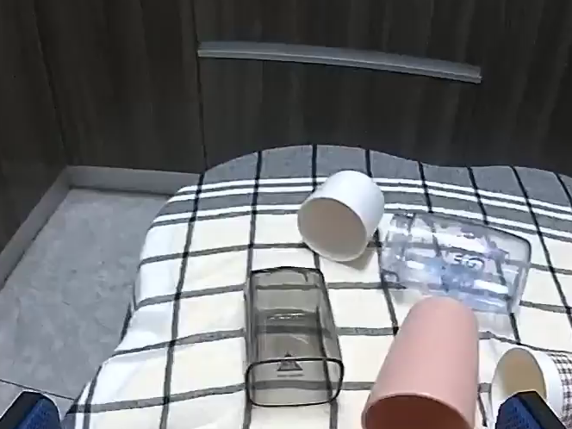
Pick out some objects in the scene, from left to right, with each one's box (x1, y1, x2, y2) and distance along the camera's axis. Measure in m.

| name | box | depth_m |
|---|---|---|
| gray transparent cup | [246, 267, 344, 407] | 0.397 |
| white cup | [297, 171, 384, 262] | 0.456 |
| clear plastic cup | [379, 212, 532, 315] | 0.406 |

